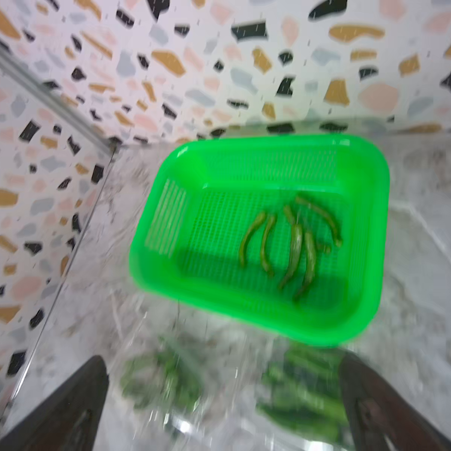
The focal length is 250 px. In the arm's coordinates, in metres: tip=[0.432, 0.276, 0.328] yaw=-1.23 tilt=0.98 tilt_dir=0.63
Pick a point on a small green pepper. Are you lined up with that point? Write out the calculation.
Small green pepper: pixel (260, 220)
Spot straight below the gripper: (309, 360)
Gap right in the picture: about -0.059 m
Gap up in the picture: about 0.212 m
Picture right, in the arm's axes = (cos(yaw), sin(yaw)) = (cos(-1.23), sin(-1.23)) = (0.334, -0.942)
Picture up, in the arm's axes = (-sin(yaw), cos(yaw)) = (0.942, 0.334)
Move = gap right * picture right + gap up * picture up = -0.059 * (0.334, -0.942) + 0.212 * (0.942, 0.334) = (0.180, 0.126) m
Goal = tip + move = (0.432, 0.276) + (0.180, 0.126) = (0.612, 0.402) m
Length of the move = sqrt(0.180^2 + 0.126^2) = 0.220 m
Lined up (within 0.02 m)? 0.220 >= 0.02, so no
